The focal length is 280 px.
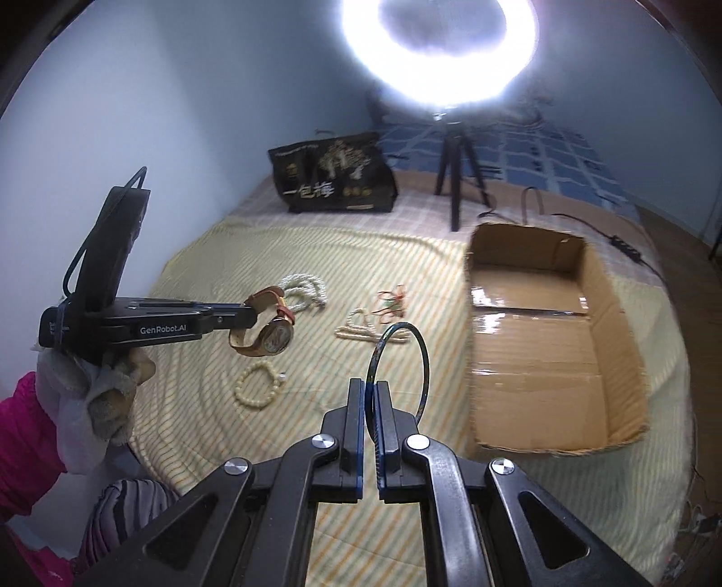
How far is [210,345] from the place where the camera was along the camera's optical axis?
35.5 centimetres

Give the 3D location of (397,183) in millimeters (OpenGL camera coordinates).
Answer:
(77, 289, -563)

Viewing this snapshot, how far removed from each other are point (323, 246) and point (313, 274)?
2.46 inches

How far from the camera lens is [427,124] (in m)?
0.953

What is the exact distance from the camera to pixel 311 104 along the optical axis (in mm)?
737

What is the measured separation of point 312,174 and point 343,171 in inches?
2.60

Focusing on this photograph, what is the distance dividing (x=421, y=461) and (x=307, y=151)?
52.2cm

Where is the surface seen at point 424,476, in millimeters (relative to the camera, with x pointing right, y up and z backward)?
(17, -45, -66)

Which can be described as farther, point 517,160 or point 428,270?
point 517,160

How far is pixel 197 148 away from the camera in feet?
1.603

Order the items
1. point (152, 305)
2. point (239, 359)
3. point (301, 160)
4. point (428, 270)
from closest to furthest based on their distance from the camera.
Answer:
point (152, 305), point (239, 359), point (428, 270), point (301, 160)

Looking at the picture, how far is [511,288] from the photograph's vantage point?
1.026 ft

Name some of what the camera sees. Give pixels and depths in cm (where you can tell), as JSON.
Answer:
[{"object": "thin blue bangle", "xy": [424, 347]}, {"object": "cream bead bracelet", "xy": [259, 385]}, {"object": "open cardboard box", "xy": [541, 342], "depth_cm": 25.9}]

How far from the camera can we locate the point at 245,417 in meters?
0.277

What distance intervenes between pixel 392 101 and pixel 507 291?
107.6 centimetres

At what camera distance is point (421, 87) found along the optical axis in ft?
0.998

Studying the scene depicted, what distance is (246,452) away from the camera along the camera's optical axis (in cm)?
25.0

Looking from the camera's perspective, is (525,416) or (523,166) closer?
(525,416)
